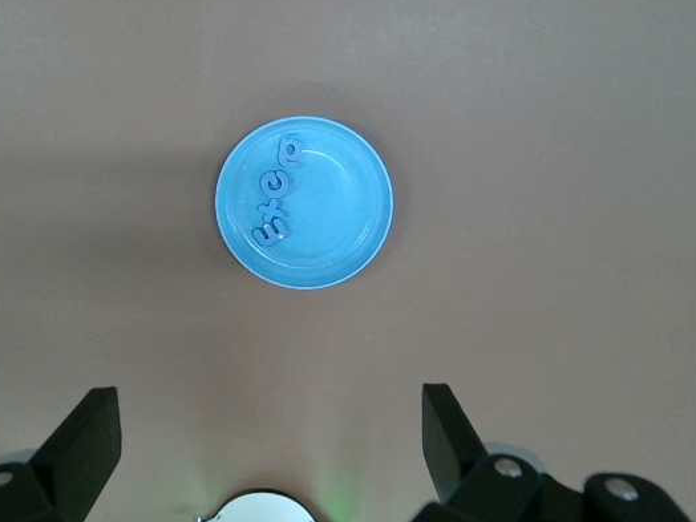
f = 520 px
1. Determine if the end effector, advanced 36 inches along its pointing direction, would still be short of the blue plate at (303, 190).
No.
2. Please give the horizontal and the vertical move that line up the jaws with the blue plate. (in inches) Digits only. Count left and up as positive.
-0.5, 1.1
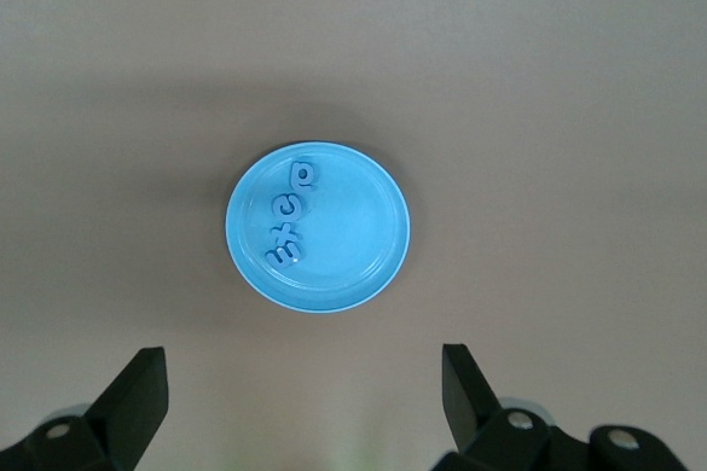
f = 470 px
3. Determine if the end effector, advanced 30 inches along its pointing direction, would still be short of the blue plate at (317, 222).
No.
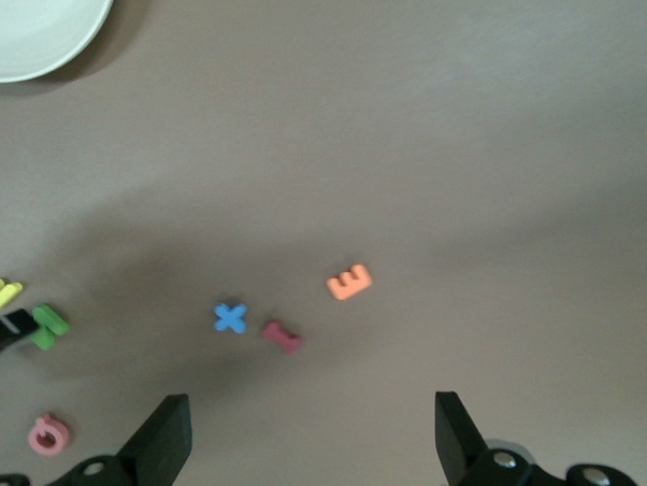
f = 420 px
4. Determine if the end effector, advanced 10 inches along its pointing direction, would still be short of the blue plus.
No.
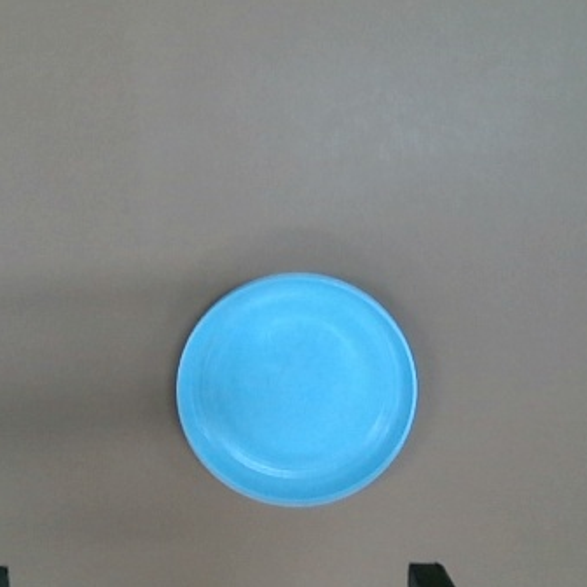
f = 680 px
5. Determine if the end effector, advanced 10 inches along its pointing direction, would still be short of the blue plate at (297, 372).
Yes.
